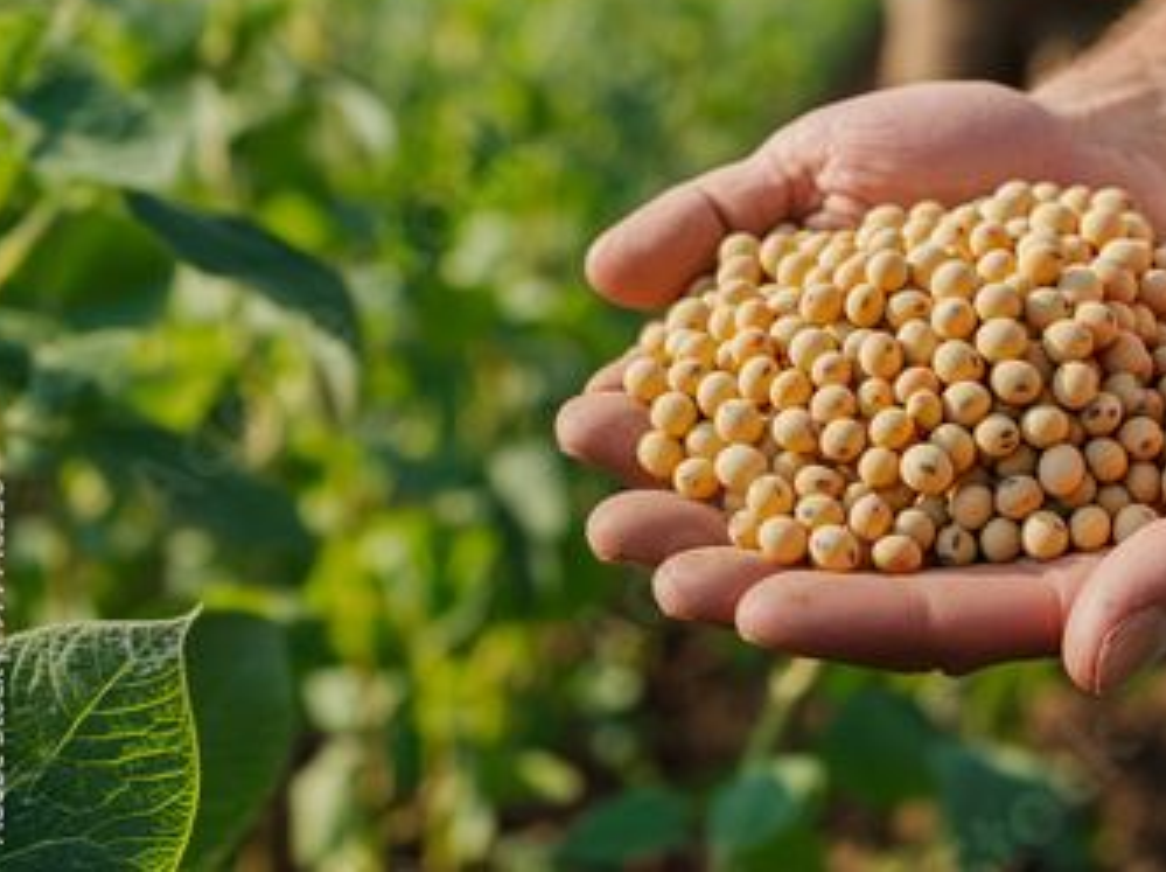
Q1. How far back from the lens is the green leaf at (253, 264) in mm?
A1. 518 mm.

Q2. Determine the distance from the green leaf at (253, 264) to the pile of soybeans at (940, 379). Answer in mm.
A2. 150 mm.

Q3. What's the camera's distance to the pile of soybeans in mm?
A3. 519 mm.

